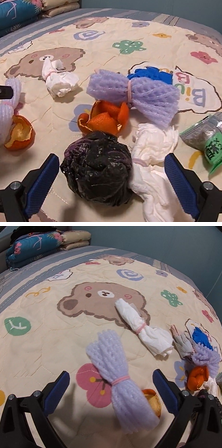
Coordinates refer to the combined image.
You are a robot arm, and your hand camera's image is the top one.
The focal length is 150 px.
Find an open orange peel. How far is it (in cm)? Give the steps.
Position in the image: (104, 119)
Edge pixels: (78, 116), (128, 118)
Apparent size = √((128 - 78)² + (118 - 116)²) = 50 px
Physical size ≈ 6.3 cm
Distance = focal length × physical size / apparent size = 150 × 6.3 / 50 = 18.9 cm
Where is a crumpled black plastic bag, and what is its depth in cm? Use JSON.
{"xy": [98, 167], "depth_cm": 9.9}
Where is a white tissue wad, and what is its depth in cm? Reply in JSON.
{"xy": [150, 155], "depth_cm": 15.0}
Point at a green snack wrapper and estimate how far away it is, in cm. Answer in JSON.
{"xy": [218, 141], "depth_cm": 13.8}
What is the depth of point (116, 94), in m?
0.196
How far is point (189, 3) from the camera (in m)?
1.033
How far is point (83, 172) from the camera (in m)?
0.101
